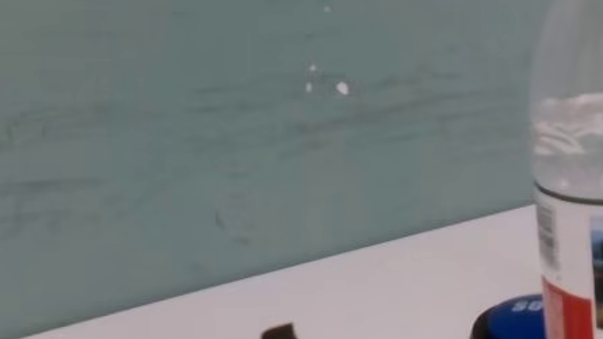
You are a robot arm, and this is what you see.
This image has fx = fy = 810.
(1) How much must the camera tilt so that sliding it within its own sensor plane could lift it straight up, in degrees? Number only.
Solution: 15
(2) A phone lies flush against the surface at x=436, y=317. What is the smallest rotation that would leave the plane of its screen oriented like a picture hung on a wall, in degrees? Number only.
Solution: 90
